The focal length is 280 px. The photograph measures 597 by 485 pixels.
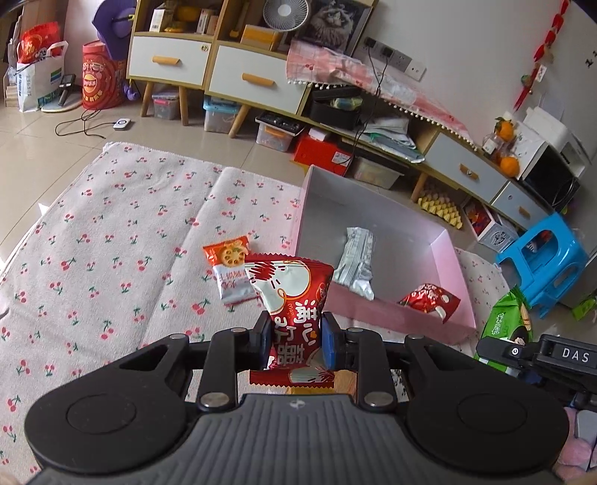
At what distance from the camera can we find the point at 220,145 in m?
1.024

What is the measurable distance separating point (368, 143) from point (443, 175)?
1.251 feet

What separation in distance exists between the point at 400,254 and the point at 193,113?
1.098 meters

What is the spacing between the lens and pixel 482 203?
50.32 inches

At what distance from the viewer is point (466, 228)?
4.256ft

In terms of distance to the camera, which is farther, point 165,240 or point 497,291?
point 497,291

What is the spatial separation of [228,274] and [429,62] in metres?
1.307

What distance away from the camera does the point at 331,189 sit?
1.303ft

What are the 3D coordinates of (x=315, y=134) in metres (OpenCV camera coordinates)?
(0.077, -0.474, 1.039)

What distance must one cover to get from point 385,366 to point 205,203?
30.3 cm

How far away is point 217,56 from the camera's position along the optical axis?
2.614 feet

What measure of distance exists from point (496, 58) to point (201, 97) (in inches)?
55.58

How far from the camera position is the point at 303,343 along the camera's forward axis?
13.4 cm

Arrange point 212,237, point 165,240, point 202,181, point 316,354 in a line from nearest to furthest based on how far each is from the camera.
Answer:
point 316,354 → point 165,240 → point 212,237 → point 202,181

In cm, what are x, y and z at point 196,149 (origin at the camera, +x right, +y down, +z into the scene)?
(-38.1, -40.0, 96.7)

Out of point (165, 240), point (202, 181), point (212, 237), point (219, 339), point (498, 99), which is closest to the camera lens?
point (219, 339)

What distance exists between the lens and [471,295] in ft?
1.325

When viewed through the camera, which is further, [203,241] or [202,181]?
[202,181]

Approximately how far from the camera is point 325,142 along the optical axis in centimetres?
104.1

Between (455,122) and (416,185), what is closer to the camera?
(455,122)

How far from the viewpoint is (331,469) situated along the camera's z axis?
3.9 centimetres

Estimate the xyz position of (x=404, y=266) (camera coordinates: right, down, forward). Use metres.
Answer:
(0.156, 0.019, 0.380)

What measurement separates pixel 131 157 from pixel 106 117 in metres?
0.969
